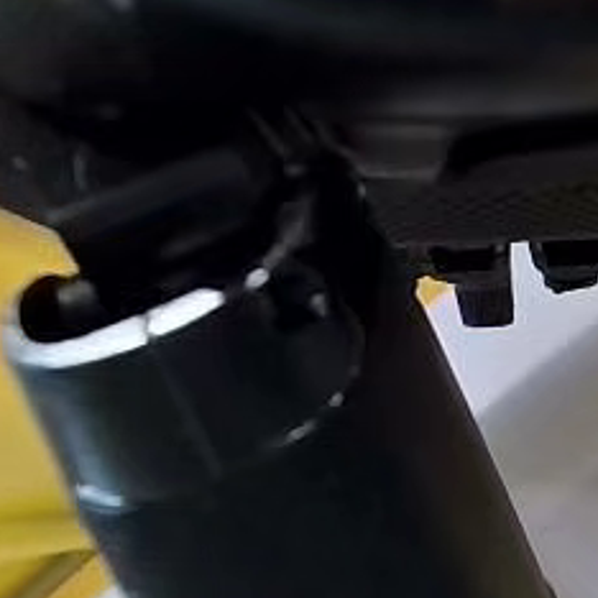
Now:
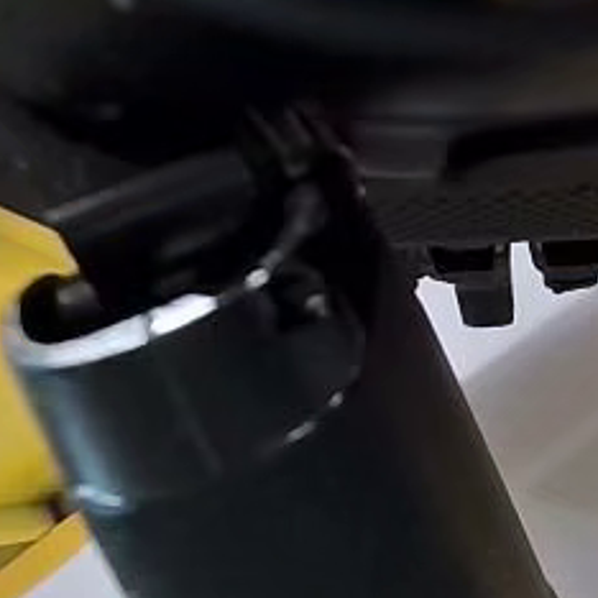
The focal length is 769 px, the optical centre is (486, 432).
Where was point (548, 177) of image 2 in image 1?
on the gripper
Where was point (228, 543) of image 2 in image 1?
on the gripper
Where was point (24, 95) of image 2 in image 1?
on the gripper
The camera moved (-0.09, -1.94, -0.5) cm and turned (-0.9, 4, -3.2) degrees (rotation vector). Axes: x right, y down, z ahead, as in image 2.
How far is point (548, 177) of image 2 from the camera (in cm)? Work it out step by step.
In image 1: it moves with the camera, so can't triangulate
Depth ≈ 6.9 cm
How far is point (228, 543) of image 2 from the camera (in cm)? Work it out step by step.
In image 1: it moves with the camera, so can't triangulate
Depth ≈ 6.3 cm
